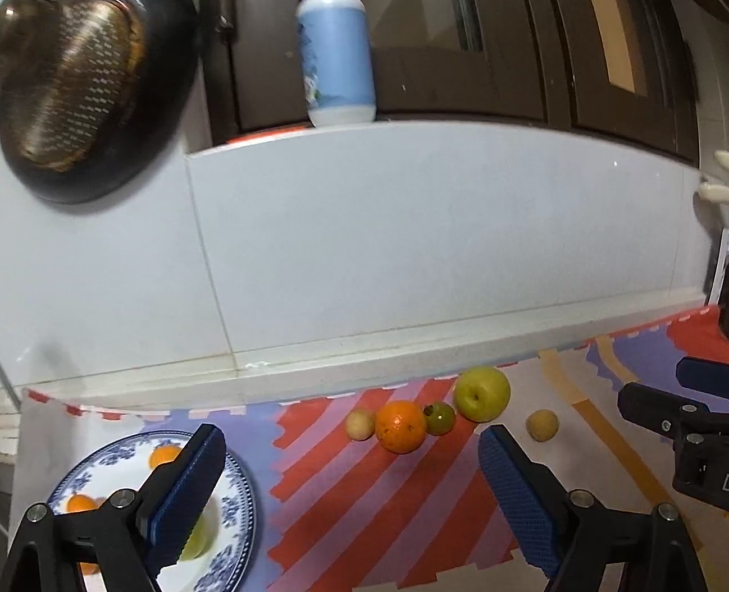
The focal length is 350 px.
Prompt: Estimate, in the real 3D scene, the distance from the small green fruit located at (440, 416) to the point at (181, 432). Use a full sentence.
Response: The direct distance between the small green fruit located at (440, 416) and the point at (181, 432) works out to 234 mm.

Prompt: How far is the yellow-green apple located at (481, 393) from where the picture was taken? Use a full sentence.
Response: The depth of the yellow-green apple located at (481, 393) is 259 mm.

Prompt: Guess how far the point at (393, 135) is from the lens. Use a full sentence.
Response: Seen from the camera, the point at (393, 135) lies at a depth of 254 mm.

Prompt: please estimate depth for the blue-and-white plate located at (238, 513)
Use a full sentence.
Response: In camera coordinates, the blue-and-white plate located at (238, 513) has a depth of 193 mm.

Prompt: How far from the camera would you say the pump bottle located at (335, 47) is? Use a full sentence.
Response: From where the picture was taken, the pump bottle located at (335, 47) is about 227 mm away.

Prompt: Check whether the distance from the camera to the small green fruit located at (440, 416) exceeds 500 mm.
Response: nope

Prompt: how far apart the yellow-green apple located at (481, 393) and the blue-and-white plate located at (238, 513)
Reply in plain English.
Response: Straight-line distance, the yellow-green apple located at (481, 393) to the blue-and-white plate located at (238, 513): 207 mm.

